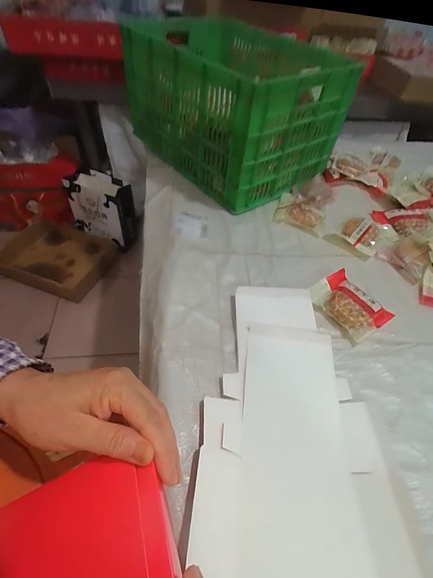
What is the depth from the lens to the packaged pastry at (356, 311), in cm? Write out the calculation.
Edge pixels: (319, 280), (374, 331)
Physical size parallel to the image plane ~ 12.4 cm
Size in pixels = sqrt((374 - 319)**2 + (331 - 280)**2) = 75 px
Focal length ~ 290 px
Distance = focal length * physical size / size in pixels = 290 * 12.4 / 75 = 47.9 cm
